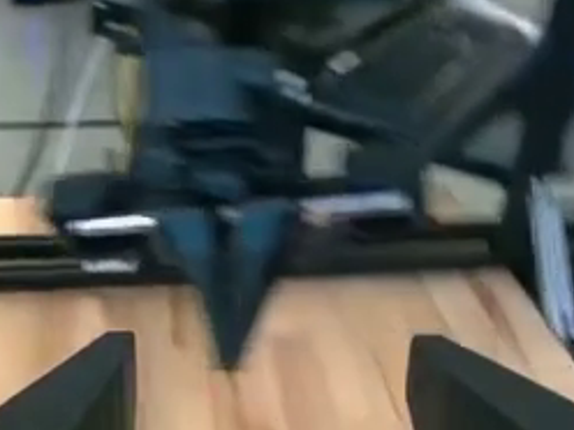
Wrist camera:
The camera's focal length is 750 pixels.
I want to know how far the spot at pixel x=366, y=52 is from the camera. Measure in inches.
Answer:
42.5 in
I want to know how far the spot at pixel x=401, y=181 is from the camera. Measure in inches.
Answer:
14.1 in
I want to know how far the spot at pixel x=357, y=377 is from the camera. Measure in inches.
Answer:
26.0 in
